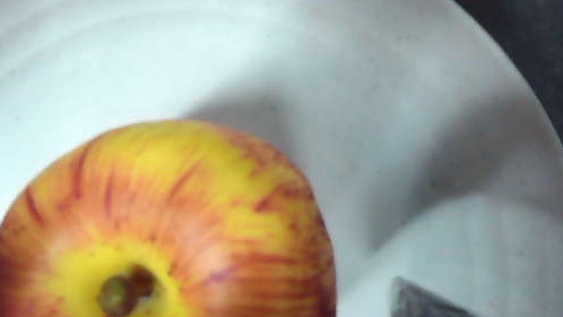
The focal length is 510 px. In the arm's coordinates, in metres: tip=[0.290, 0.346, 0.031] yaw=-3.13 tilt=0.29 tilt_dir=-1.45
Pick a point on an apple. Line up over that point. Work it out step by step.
Apple: pixel (158, 291)
Where the gripper would land: (217, 291)
Offset right in the image ~ -0.009 m
Offset up in the image ~ 0.013 m
Image right, in the arm's axes = (cos(yaw), sin(yaw)) = (cos(-3.13), sin(-3.13)) = (-1.000, -0.012)
Image up, in the arm's axes = (-sin(yaw), cos(yaw)) = (0.012, -1.000)
Move = offset right * image right + offset up * image up = -0.009 * (-1.000, -0.012) + 0.013 * (0.012, -1.000) = (0.009, -0.013) m
Goal = tip + move = (0.290, 0.346) + (0.009, -0.013) = (0.299, 0.333) m
Distance to move = sqrt(0.009**2 + (-0.013)**2) = 0.016 m
Lined up already (within 0.02 m)? 0.016 < 0.02, so yes
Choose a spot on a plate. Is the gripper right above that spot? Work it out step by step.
Plate: pixel (356, 60)
Where the gripper would land: (217, 291)
Offset right in the image ~ 0.037 m
Offset up in the image ~ 0.062 m
Image right, in the arm's axes = (cos(yaw), sin(yaw)) = (cos(-3.13), sin(-3.13)) = (-1.000, -0.012)
Image up, in the arm's axes = (-sin(yaw), cos(yaw)) = (0.012, -1.000)
Move = offset right * image right + offset up * image up = 0.037 * (-1.000, -0.012) + 0.062 * (0.012, -1.000) = (-0.036, -0.062) m
Goal = tip + move = (0.290, 0.346) + (-0.036, -0.062) = (0.254, 0.284) m
Distance to move = sqrt((-0.036)**2 + (-0.062)**2) = 0.072 m
Lined up (within 0.02 m)? 0.072 >= 0.02, so no
